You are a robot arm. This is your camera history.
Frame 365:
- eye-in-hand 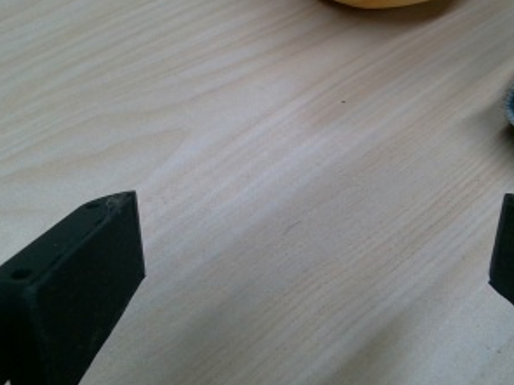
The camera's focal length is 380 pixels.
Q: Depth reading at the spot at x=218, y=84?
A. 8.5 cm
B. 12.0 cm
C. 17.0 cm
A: C.
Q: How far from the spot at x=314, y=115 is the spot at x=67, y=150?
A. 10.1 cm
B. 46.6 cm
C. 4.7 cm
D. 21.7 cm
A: A.
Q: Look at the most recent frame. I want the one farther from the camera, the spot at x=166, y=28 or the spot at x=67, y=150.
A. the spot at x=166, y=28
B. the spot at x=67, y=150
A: A.
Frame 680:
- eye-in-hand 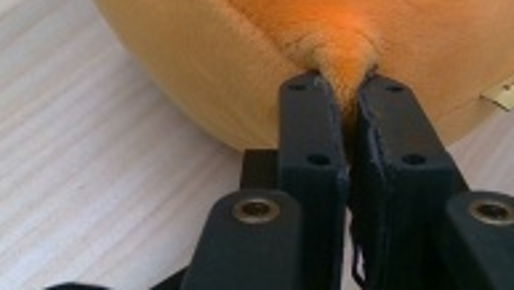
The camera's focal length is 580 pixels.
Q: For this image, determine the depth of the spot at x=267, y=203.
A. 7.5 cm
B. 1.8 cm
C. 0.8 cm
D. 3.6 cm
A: A.
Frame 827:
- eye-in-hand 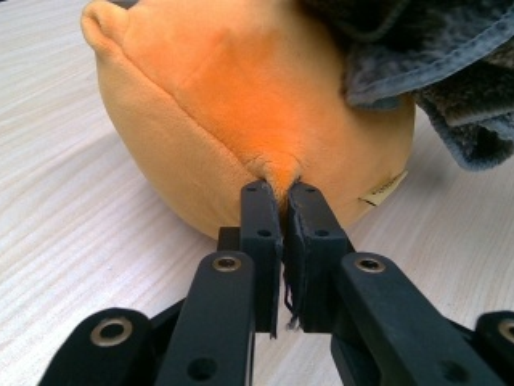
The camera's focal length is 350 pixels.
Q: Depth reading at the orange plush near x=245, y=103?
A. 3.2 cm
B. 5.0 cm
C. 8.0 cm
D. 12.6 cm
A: D.
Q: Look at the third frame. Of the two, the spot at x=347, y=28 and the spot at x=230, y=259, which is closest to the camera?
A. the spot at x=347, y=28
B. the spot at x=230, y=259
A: B.
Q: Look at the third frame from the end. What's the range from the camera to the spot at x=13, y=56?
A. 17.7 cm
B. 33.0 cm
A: A.
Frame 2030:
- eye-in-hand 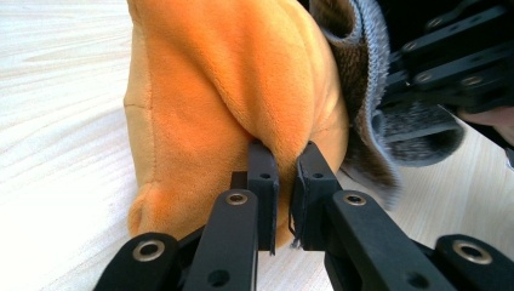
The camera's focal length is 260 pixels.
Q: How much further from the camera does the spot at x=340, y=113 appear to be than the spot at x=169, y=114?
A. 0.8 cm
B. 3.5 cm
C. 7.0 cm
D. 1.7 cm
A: B.
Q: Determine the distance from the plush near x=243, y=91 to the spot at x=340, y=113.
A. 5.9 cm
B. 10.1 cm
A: A.
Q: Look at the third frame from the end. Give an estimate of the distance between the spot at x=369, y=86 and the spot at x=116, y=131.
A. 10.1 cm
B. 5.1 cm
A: A.
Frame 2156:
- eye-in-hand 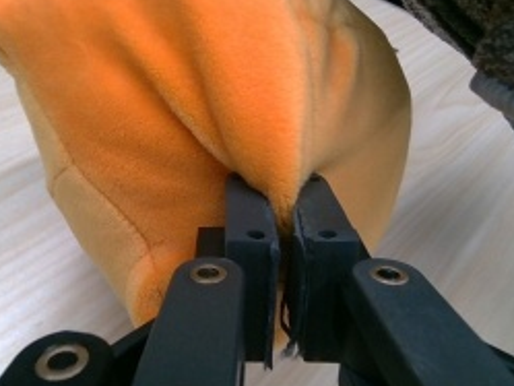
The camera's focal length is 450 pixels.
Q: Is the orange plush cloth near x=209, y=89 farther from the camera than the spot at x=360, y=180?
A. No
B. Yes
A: A.
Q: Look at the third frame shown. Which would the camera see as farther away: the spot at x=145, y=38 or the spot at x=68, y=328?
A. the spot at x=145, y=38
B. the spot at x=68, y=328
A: B.
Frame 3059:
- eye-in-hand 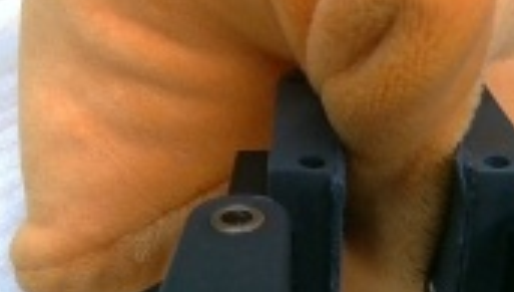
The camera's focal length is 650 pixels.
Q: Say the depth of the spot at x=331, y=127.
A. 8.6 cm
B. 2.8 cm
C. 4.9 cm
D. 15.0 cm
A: A.
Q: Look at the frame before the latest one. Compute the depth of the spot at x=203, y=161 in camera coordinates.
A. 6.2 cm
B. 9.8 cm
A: B.
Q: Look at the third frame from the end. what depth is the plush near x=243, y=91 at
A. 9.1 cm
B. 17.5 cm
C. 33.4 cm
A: A.
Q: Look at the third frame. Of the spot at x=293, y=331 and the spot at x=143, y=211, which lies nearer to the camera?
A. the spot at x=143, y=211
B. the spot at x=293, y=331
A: B.
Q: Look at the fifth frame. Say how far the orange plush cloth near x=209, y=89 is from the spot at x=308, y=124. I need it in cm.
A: 2.1 cm.
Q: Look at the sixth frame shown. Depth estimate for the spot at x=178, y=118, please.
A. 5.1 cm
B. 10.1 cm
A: B.
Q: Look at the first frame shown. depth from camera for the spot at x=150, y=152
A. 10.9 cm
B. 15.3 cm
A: B.
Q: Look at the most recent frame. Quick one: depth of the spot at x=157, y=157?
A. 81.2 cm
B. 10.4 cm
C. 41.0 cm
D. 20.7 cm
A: B.
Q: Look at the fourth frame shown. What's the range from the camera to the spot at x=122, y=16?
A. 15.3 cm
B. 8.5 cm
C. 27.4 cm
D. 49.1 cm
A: C.
